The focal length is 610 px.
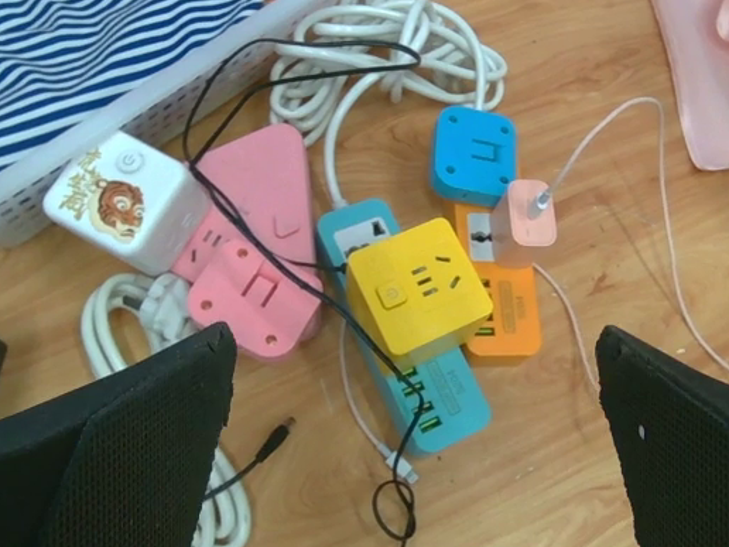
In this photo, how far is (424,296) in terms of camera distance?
30.8cm

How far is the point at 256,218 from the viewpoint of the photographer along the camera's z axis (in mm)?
376

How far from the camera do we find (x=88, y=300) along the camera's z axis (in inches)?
14.29

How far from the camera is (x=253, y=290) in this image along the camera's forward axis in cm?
34.5

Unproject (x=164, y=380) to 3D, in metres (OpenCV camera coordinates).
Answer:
(-0.035, 0.019, 0.111)

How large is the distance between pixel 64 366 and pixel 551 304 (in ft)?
1.011

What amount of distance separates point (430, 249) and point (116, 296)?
18.7 cm

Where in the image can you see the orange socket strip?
[505,320]

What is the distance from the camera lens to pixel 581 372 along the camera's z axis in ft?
1.302

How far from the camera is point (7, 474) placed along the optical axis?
0.072 m

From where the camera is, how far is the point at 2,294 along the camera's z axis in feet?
1.255

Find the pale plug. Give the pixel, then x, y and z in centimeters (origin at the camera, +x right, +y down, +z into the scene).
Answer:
(527, 212), at (9.6, -3.6, 35.1)

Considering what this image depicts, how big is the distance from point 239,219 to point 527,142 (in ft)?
0.765

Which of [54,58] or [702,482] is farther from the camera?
[54,58]

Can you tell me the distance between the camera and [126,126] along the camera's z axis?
35.1 centimetres

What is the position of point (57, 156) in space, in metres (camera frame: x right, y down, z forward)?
(-0.154, -0.059, 0.316)

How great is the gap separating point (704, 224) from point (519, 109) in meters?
0.170

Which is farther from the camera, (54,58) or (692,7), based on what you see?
(692,7)

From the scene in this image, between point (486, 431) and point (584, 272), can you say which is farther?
point (584, 272)
